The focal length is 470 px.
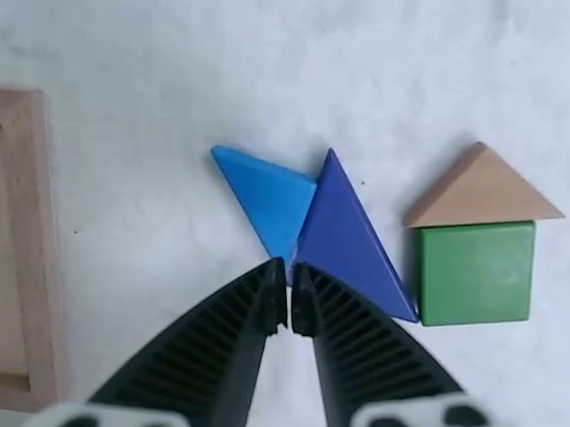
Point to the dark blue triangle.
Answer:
(345, 240)

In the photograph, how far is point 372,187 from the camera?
149 millimetres

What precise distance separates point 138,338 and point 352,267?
85mm

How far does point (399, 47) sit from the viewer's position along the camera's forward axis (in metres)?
0.14

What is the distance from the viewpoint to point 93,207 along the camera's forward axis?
161 millimetres

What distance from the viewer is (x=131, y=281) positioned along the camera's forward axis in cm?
16.9

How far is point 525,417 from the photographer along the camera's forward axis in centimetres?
17.1

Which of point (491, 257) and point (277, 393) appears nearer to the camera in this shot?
point (491, 257)

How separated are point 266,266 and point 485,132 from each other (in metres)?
0.08

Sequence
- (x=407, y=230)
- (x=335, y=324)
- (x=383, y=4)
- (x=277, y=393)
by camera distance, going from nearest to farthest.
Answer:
(x=335, y=324) < (x=383, y=4) < (x=407, y=230) < (x=277, y=393)

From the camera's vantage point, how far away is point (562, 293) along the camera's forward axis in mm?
155

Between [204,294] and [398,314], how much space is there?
0.221 ft

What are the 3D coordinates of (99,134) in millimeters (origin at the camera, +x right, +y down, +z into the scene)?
(-59, -25, 153)

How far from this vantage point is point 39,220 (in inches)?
6.27

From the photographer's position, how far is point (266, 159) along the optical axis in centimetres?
15.0

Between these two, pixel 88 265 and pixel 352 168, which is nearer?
pixel 352 168

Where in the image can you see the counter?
(278, 41)

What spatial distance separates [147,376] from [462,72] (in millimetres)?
115

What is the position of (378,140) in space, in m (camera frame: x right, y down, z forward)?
(0.029, -0.023, 0.144)
